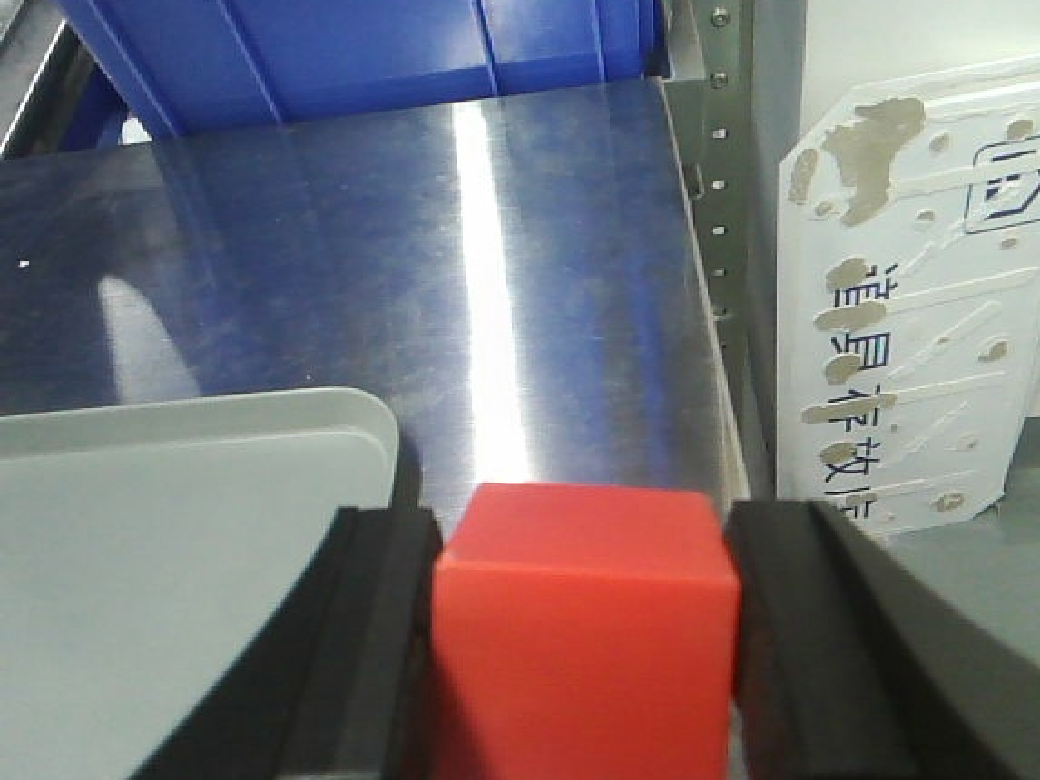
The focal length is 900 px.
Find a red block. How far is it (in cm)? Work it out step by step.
Location: (587, 601)
Edges: (434, 635), (734, 635)
Span in the image = 734 - 434 = 300 px
Physical span ≈ 3.2 cm
Depth = focal length · physical span / span in the image = 900 · 3.2 / 300 = 9.6 cm
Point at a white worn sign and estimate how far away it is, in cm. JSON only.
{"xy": [937, 196], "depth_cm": 83.8}
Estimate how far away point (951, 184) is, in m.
0.83
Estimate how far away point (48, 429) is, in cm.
37.1
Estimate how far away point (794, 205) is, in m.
0.83
